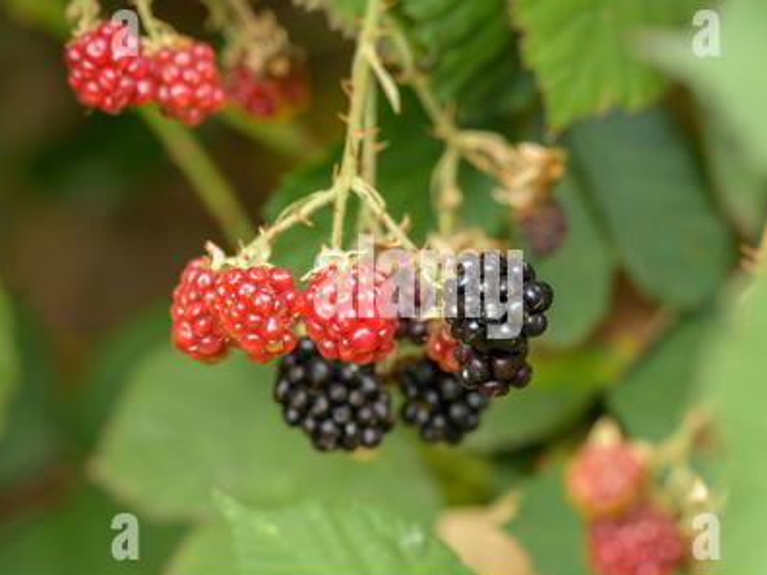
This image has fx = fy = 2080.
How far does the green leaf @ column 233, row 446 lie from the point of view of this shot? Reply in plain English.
From the viewpoint of this photo, the green leaf @ column 233, row 446 is 39.8 centimetres away.

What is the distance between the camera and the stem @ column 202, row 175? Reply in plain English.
From where the picture was taken, the stem @ column 202, row 175 is about 41.2 centimetres away.

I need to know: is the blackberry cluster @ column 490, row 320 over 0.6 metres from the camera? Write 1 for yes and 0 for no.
0

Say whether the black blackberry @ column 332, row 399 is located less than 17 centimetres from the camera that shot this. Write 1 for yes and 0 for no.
0

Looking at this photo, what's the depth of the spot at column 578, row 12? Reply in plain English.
The spot at column 578, row 12 sits 32.9 centimetres from the camera.

